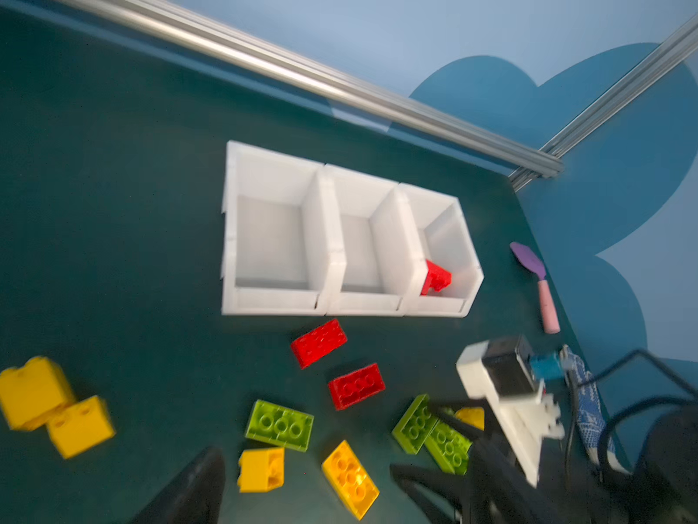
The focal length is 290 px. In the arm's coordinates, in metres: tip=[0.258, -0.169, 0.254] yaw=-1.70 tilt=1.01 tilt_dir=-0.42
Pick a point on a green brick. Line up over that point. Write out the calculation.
Green brick: at (279, 426)
Going straight down, the gripper lands at: (234, 455)
Error right in the image ≈ 0.039 m
Error up in the image ≈ 0.024 m
Image right, in the arm's axes = (cos(yaw), sin(yaw)) = (cos(-1.70), sin(-1.70)) = (-0.129, -0.992)
Image up, in the arm's axes = (-sin(yaw), cos(yaw)) = (0.992, -0.129)
Move = error right * image right + error up * image up = 0.039 * (-0.129, -0.992) + 0.024 * (0.992, -0.129) = (0.019, -0.042) m
Goal = tip + move = (0.258, -0.169) + (0.019, -0.042) = (0.277, -0.211) m
Distance to move = sqrt(0.019^2 + (-0.042)^2) = 0.046 m
Lined up before the move (within 0.02 m)? 0.046 >= 0.02, so no
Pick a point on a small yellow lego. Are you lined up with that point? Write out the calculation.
Small yellow lego: at (262, 463)
Going straight down, the gripper lands at: (234, 455)
Error right in the image ≈ 0.022 m
Error up in the image ≈ -0.006 m
Image right, in the arm's axes = (cos(yaw), sin(yaw)) = (cos(-1.70), sin(-1.70)) = (-0.129, -0.992)
Image up, in the arm's axes = (-sin(yaw), cos(yaw)) = (0.992, -0.129)
Move = error right * image right + error up * image up = 0.022 * (-0.129, -0.992) + (-0.006) * (0.992, -0.129) = (-0.009, -0.021) m
Goal = tip + move = (0.258, -0.169) + (-0.009, -0.021) = (0.249, -0.190) m
Distance to move = sqrt((-0.009)^2 + (-0.021)^2) = 0.023 m
Lined up (within 0.02 m)? 0.023 >= 0.02, so no
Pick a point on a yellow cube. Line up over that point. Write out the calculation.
Yellow cube: at (79, 426)
Going straight down, the gripper lands at: (234, 455)
Error right in the image ≈ -0.126 m
Error up in the image ≈ 0.020 m
Image right, in the arm's axes = (cos(yaw), sin(yaw)) = (cos(-1.70), sin(-1.70)) = (-0.129, -0.992)
Image up, in the arm's axes = (-sin(yaw), cos(yaw)) = (0.992, -0.129)
Move = error right * image right + error up * image up = -0.126 * (-0.129, -0.992) + 0.020 * (0.992, -0.129) = (0.036, 0.122) m
Goal = tip + move = (0.258, -0.169) + (0.036, 0.122) = (0.294, -0.047) m
Distance to move = sqrt(0.036^2 + 0.122^2) = 0.127 m
Lined up before the move (within 0.02 m)? 0.127 >= 0.02, so no
